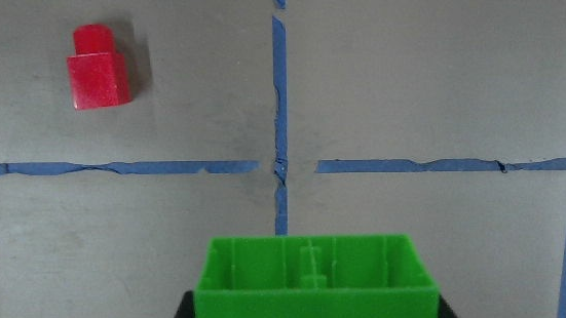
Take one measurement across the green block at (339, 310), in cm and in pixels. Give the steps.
Real size ≈ 6.2 cm
Opposite edges: (195, 310), (437, 310)
Size in the image = 437 - 195 = 242 px
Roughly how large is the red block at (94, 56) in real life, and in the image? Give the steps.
Real size ≈ 5.8 cm
Opposite edges: (89, 24), (103, 105)
Size in the image = sqrt((103 - 89)^2 + (105 - 24)^2) = 82 px
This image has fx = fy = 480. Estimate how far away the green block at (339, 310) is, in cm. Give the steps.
Depth = focal length * real size / size in the image = 480 * 6.2 / 242 = 12.3 cm
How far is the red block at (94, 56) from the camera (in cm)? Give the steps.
Depth = focal length * real size / size in the image = 480 * 5.8 / 82 = 34.0 cm
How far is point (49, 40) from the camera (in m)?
0.352
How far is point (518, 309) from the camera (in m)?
0.402
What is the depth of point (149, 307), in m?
0.393
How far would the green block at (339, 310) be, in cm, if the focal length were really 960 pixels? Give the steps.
Depth = focal length * real size / size in the image = 960 * 6.2 / 242 = 24.6 cm
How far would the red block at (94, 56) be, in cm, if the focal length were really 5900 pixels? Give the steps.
Depth = focal length * real size / size in the image = 5900 * 5.8 / 82 = 417.3 cm
